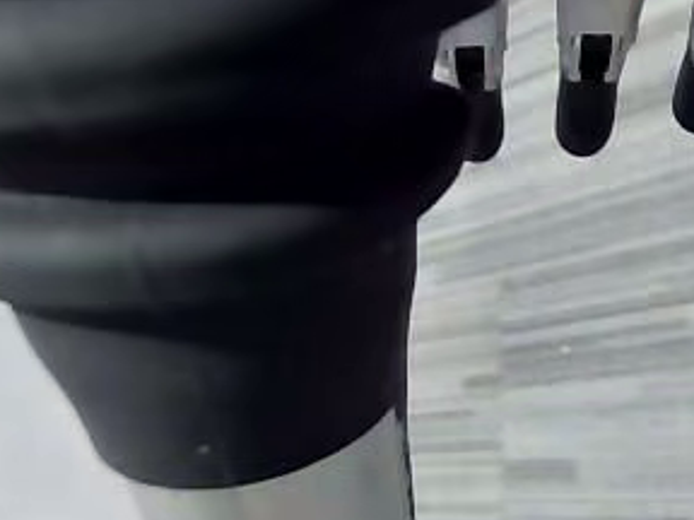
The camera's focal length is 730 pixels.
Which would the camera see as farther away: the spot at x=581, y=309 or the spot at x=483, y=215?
It would be the spot at x=483, y=215.
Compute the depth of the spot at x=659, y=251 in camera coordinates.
Maybe 27.1 inches.
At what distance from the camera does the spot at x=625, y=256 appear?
Roughly 28.2 inches.
